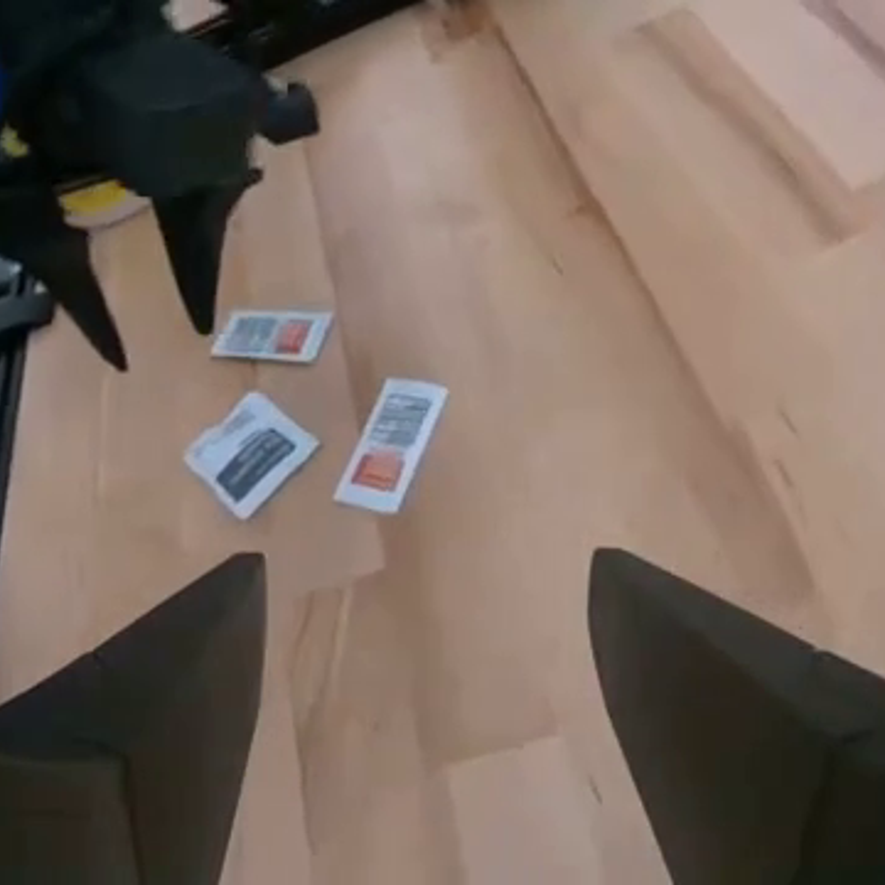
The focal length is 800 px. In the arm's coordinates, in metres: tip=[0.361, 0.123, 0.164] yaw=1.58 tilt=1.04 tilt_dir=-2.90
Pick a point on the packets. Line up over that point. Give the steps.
Packets: pixel (251, 453)
Spot straight below the gripper: (608, 826)
Offset right in the image ≈ -0.131 m
Offset up in the image ≈ 0.168 m
Image right, in the arm's axes = (cos(yaw), sin(yaw)) = (cos(1.58), sin(1.58)) = (-0.009, 1.000)
Image up, in the arm's axes = (-sin(yaw), cos(yaw)) = (-1.000, -0.009)
Move = offset right × image right + offset up × image up = -0.131 × (-0.009, 1.000) + 0.168 × (-1.000, -0.009) = (-0.167, -0.133) m
Goal = tip + move = (0.361, 0.123) + (-0.167, -0.133) = (0.194, -0.010) m
Distance to move = √((-0.167)² + (-0.133)²) = 0.213 m
Lined up before moving (within 0.02 m)? 0.213 ≥ 0.02, so no
